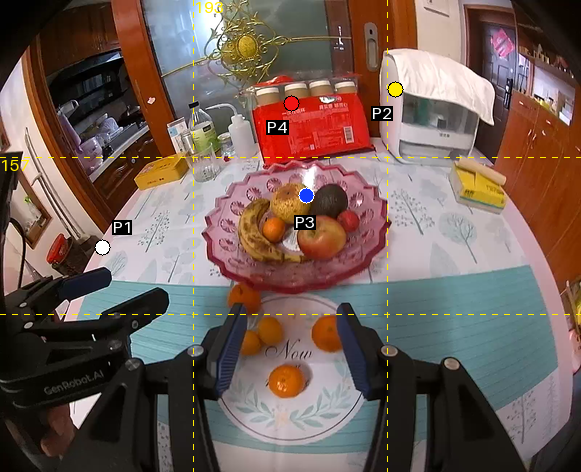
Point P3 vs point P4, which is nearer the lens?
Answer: Point P3.
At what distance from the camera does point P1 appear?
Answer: 17.8 inches.
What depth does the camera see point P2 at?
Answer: 13.9 inches.
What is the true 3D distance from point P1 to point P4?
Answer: 24.4 inches.
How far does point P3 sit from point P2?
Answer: 13.2 inches.
